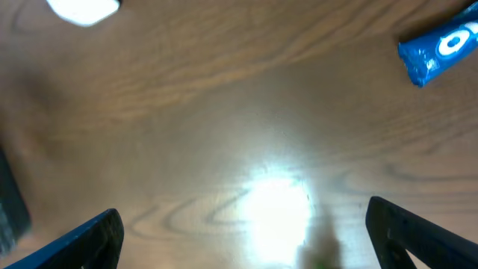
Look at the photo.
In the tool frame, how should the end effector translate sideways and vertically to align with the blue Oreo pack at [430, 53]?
23.0 cm to the right and 3.9 cm up
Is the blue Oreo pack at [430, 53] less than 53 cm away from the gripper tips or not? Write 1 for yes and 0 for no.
1
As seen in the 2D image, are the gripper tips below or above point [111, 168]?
below
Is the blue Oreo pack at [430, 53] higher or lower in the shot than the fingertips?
higher
